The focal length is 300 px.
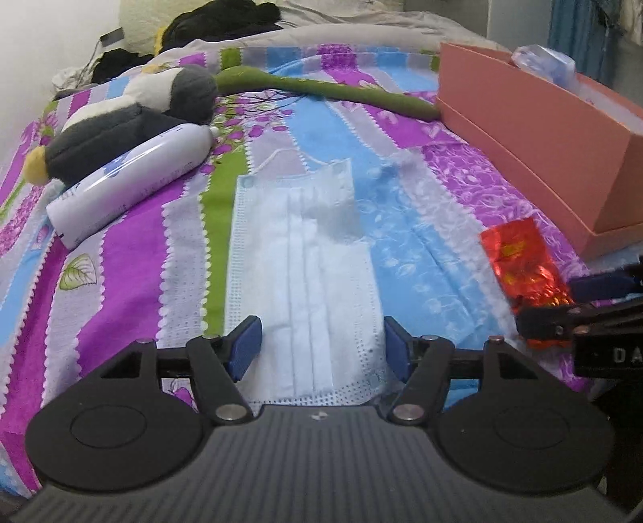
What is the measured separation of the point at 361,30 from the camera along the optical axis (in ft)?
1.936

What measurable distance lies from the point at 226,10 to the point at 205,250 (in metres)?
1.017

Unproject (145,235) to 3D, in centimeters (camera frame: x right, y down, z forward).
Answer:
(-14.9, -1.5, 22.3)

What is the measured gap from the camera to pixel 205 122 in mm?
396

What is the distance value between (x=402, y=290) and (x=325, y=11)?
1106 millimetres

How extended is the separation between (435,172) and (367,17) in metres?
0.940

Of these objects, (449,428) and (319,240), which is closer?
(449,428)

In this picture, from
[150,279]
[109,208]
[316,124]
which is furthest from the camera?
[316,124]

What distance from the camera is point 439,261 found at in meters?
0.197

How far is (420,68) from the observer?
569mm

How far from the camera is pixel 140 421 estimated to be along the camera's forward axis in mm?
49

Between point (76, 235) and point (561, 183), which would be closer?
point (561, 183)

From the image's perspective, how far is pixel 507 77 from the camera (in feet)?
0.704

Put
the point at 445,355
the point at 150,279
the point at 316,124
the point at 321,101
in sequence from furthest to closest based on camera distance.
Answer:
the point at 321,101 → the point at 316,124 → the point at 150,279 → the point at 445,355

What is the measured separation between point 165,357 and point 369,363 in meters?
0.105

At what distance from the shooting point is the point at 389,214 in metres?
0.236

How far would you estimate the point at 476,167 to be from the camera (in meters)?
0.263

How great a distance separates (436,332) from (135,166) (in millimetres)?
316

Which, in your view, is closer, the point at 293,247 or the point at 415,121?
the point at 293,247

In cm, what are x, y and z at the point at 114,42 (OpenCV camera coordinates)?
(-133.9, -136.4, 122.2)

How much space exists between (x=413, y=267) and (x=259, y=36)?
73.2cm

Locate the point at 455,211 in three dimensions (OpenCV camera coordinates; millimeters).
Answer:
(114, -35, 236)

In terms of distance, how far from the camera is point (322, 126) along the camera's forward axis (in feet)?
1.211
